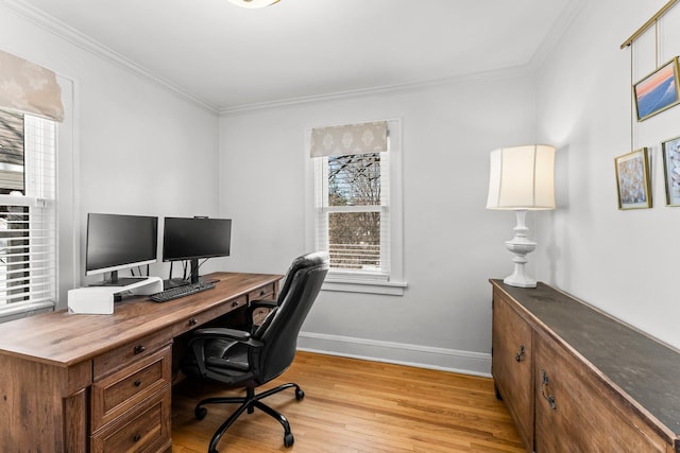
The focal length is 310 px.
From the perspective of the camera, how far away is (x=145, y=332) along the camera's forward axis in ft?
4.60

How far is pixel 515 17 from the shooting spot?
1859 millimetres

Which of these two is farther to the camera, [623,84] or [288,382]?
[288,382]

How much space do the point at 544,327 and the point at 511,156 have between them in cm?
109

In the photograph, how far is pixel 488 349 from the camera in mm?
2572

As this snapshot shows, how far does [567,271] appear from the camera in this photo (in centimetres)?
188

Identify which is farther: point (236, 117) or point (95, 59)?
point (236, 117)

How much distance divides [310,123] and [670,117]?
2.49 m

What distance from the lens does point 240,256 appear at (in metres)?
3.26

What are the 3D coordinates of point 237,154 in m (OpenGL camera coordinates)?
(-1.08, 0.76, -3.25)

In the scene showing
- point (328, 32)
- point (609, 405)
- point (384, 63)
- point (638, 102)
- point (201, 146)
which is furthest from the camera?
point (201, 146)

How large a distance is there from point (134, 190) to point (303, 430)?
2.08 m

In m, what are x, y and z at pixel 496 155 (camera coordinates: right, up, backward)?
(1.02, 0.46, -2.01)

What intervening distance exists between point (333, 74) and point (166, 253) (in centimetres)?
191

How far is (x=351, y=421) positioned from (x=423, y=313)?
1.11 metres

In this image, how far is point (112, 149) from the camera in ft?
7.14

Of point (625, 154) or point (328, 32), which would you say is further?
point (328, 32)

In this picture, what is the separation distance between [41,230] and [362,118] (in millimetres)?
2448

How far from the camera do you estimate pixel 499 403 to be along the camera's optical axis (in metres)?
2.16

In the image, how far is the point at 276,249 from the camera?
3.14 metres

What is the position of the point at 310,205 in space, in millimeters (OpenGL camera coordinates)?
(-285, 208, -3018)

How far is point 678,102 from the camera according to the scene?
1.05 m

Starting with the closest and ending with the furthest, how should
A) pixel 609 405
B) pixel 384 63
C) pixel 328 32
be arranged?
pixel 609 405, pixel 328 32, pixel 384 63
